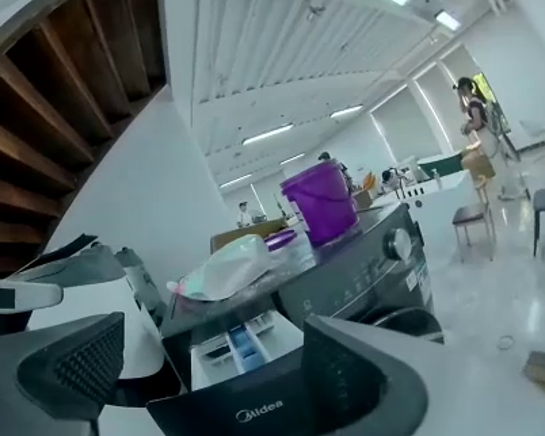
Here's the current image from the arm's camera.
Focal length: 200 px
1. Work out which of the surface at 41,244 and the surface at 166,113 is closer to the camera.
The surface at 41,244
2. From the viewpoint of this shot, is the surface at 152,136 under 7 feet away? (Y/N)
Y
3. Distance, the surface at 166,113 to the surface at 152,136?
Approx. 1.0 feet
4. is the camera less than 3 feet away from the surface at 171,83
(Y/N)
N
